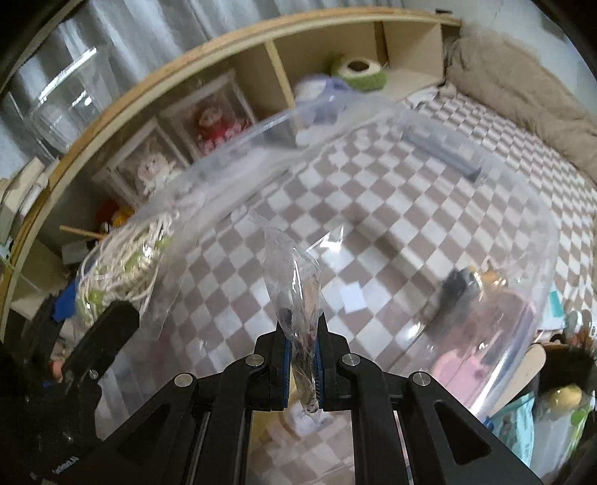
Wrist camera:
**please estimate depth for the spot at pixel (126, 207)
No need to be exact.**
41 centimeters

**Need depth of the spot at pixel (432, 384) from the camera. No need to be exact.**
6 centimeters

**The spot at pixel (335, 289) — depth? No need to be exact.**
32 centimeters

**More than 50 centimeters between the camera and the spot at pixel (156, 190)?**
No

